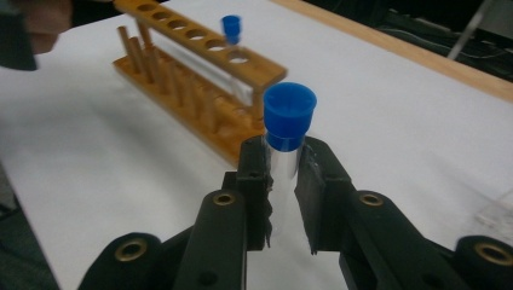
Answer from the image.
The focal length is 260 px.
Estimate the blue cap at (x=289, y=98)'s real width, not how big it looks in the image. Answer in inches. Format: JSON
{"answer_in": 0.5}

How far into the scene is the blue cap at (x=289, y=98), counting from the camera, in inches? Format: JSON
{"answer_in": 2.7}

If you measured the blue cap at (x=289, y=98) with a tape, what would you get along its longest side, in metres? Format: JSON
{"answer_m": 0.020}

